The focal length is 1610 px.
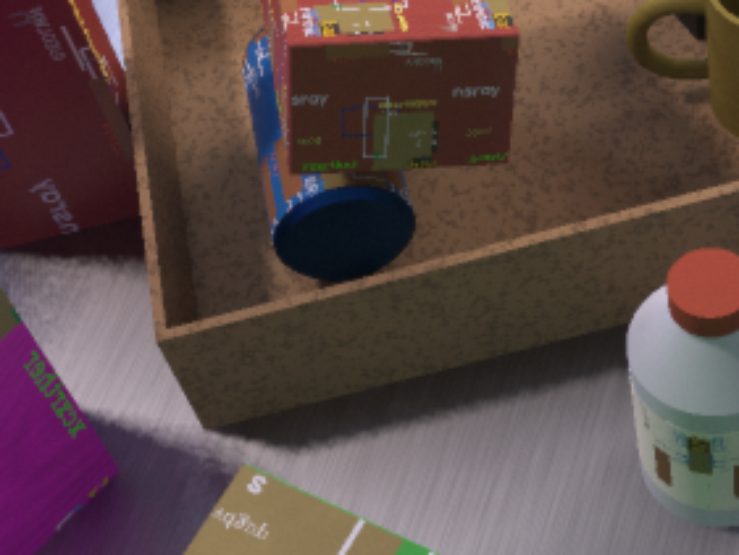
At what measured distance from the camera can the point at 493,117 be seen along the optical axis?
660 millimetres

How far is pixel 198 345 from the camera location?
68.2 cm

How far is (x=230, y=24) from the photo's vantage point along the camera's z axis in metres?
0.88

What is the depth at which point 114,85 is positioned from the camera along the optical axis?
75.3 cm

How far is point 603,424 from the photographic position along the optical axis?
698 millimetres

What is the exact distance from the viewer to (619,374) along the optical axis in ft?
2.33

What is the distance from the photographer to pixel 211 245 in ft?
2.60

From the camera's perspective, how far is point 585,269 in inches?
27.05
